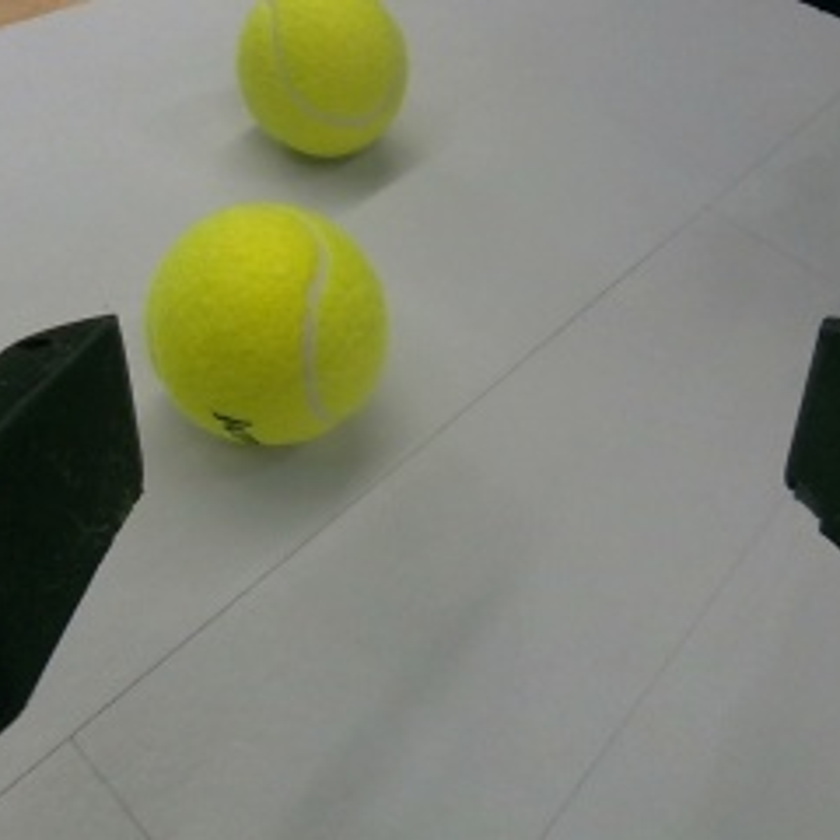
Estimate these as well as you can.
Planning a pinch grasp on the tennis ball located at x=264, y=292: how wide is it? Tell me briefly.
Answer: 0.061 m wide.
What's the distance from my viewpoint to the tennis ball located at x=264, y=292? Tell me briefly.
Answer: Roughly 0.182 m from the viewpoint.
